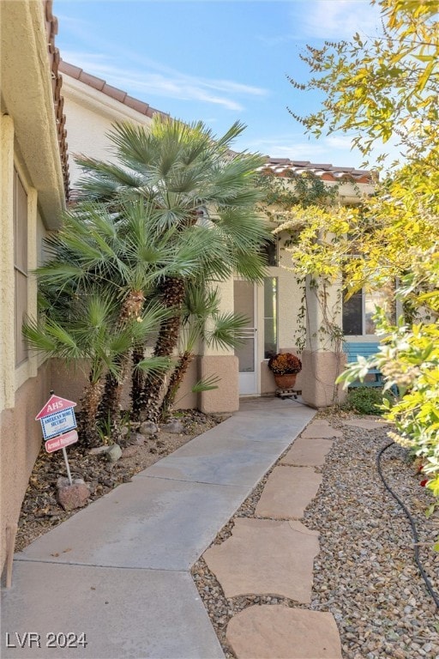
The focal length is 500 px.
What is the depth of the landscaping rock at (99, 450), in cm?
570.3
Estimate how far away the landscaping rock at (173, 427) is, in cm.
699.2
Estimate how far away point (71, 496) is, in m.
4.352
